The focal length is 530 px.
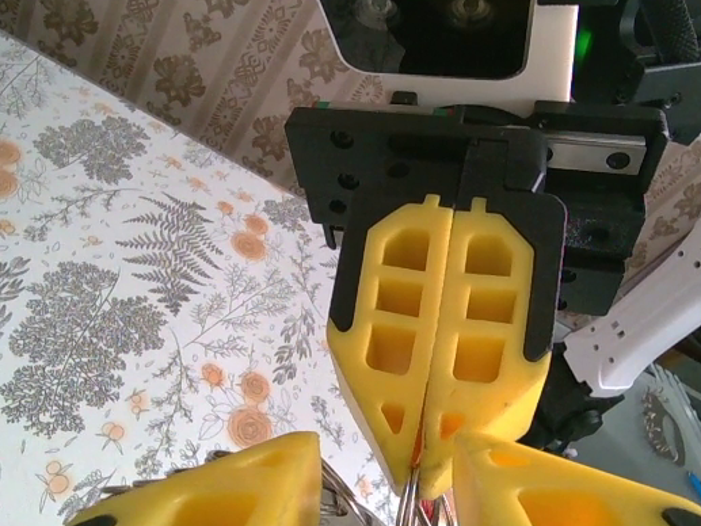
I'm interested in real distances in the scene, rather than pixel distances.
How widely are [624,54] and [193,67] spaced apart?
60.1cm

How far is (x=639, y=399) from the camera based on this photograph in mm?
858

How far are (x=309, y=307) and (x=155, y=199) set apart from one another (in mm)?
195

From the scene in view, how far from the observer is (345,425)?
0.497m

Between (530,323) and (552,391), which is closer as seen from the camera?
(530,323)

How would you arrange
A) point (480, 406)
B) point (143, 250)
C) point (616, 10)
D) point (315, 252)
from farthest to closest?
point (315, 252) → point (143, 250) → point (616, 10) → point (480, 406)

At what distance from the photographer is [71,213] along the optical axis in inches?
19.12

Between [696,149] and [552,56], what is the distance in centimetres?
73.6

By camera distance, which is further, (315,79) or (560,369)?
(315,79)

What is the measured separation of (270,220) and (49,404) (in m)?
0.327

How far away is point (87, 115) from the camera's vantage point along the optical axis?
0.584 meters

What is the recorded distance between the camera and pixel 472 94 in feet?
0.467

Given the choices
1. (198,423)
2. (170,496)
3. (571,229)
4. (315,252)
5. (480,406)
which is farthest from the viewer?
(315,252)

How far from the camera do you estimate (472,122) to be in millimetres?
146

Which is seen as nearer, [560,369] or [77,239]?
[77,239]

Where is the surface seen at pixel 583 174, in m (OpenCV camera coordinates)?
(0.066, -0.025, 0.146)

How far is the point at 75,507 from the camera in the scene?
0.337 metres

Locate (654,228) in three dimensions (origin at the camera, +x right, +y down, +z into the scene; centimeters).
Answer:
(47.0, -5.4, 78.9)

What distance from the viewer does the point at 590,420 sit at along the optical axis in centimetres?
52.2

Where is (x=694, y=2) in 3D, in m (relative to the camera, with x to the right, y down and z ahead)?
(0.133, -0.101, 0.195)

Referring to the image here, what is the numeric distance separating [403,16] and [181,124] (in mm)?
689

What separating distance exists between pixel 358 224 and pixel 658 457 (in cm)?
85.1

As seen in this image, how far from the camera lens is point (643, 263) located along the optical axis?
2.729ft
